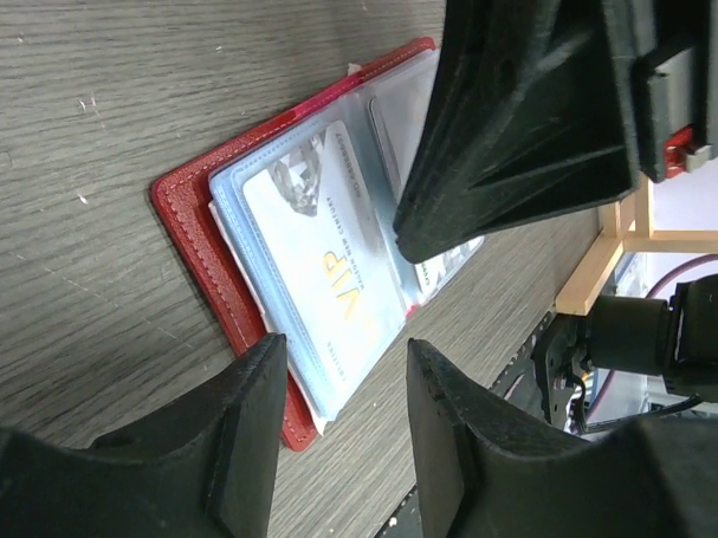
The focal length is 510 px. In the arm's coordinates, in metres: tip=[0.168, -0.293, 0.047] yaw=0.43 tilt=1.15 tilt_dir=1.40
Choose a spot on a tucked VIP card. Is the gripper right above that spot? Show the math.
Tucked VIP card: at (306, 198)
Going straight down, the gripper lands at: (264, 339)
Offset right in the picture ~ 0.007 m
Offset up in the picture ~ 0.046 m
Picture right, in the arm's axes = (cos(yaw), sin(yaw)) = (cos(0.43), sin(0.43)) = (0.909, 0.417)
Picture up, in the arm's axes = (-sin(yaw), cos(yaw)) = (-0.417, 0.909)
Move = offset right * picture right + offset up * picture up = 0.007 * (0.909, 0.417) + 0.046 * (-0.417, 0.909) = (-0.013, 0.045) m
New position = tip + move = (0.168, -0.293) + (-0.013, 0.045) = (0.155, -0.248) m
Length of the move = sqrt((-0.013)**2 + 0.045**2) = 0.047 m
Lined up (within 0.02 m)? 0.047 >= 0.02, so no
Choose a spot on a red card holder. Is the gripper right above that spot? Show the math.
Red card holder: at (181, 192)
Going straight down, the gripper lands at: (264, 339)
Offset right in the picture ~ -0.035 m
Offset up in the picture ~ 0.044 m
Picture right, in the arm's axes = (cos(yaw), sin(yaw)) = (cos(0.43), sin(0.43)) = (0.909, 0.417)
Picture up, in the arm's axes = (-sin(yaw), cos(yaw)) = (-0.417, 0.909)
Move = offset right * picture right + offset up * picture up = -0.035 * (0.909, 0.417) + 0.044 * (-0.417, 0.909) = (-0.050, 0.025) m
New position = tip + move = (0.168, -0.293) + (-0.050, 0.025) = (0.118, -0.268) m
Length of the move = sqrt((-0.050)**2 + 0.025**2) = 0.056 m
Lined up (within 0.02 m)? 0.056 >= 0.02, so no
